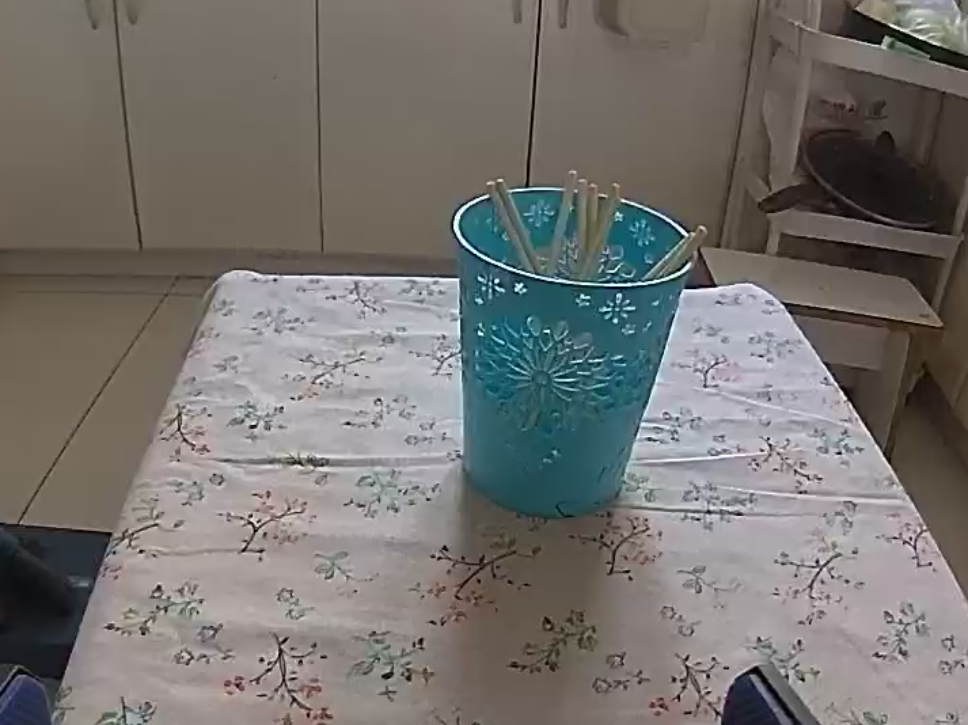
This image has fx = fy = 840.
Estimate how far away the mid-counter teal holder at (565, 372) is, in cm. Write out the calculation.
Real span ≈ 10.7 cm
Edges: (462, 355), (660, 361)
Span in the image = √((660 − 462)² + (361 − 355)²) = 198 px
Depth = focal length × real span ÷ span in the image = 840 × 10.7 ÷ 198 = 45.4 cm
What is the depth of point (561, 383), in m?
0.422
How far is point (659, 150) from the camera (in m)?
1.356
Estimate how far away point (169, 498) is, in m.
0.488
